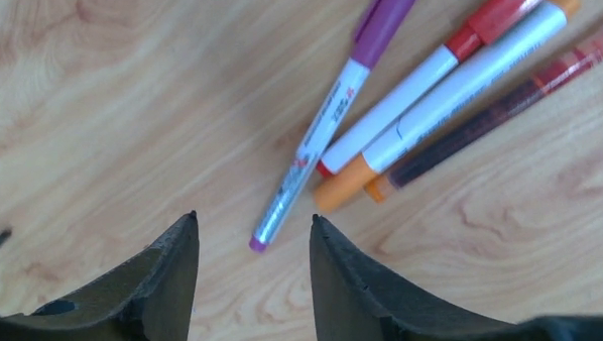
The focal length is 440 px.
- distance from camera to pixel [244, 130]?
- Its depth is about 20.3 centimetres.
- From where the camera stands, is pixel [579, 228] or pixel [150, 313] closer?
- Pixel [150, 313], it seems.
- Does pixel [57, 114] sit beyond the 50 centimetres mark from the camera? (Y/N)
- N
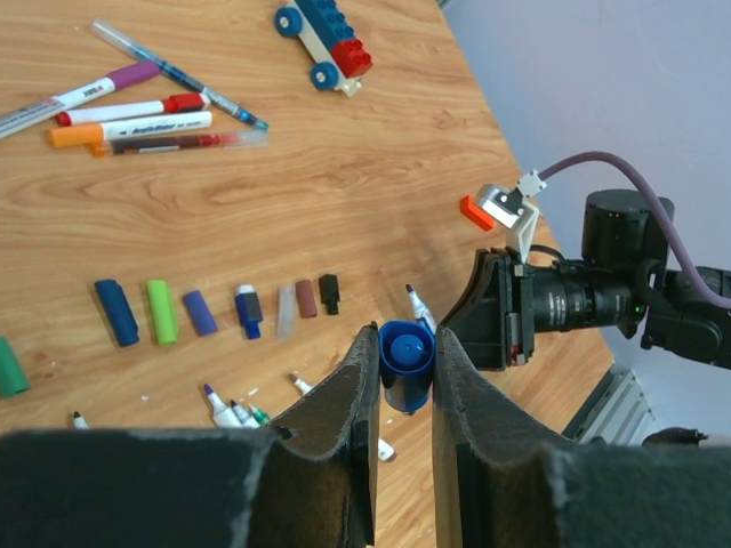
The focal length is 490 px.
- distance from camera to pixel [182, 280]?
- Its depth is about 35.2 centimetres.
- From where the camera stands, is pixel [338, 292] or pixel [501, 175] closer?
- Pixel [338, 292], it seems.
- Does pixel [635, 210] sit beyond the 16 centimetres mark from the camera? (Y/N)
- Y
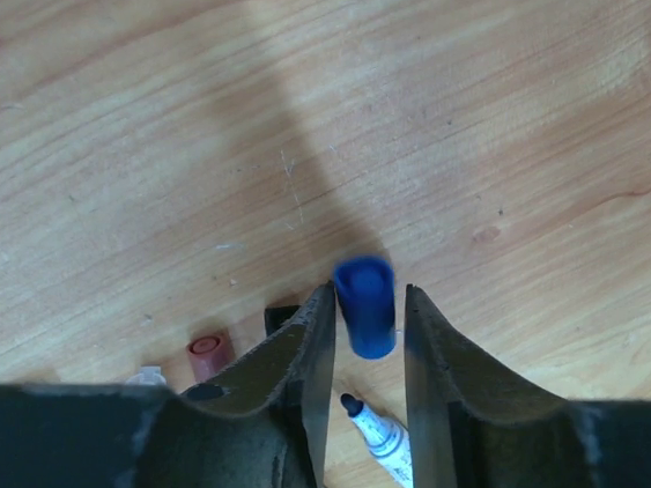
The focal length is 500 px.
- distance from camera to pixel [350, 275]?
- Its depth is about 14.1 centimetres.
- From where the camera stands, is pixel [620, 236] or pixel [61, 192] closer?
- Pixel [61, 192], it seems.
- Does pixel [187, 281] sit beyond the 6 centimetres mark from the camera? (Y/N)
- Y
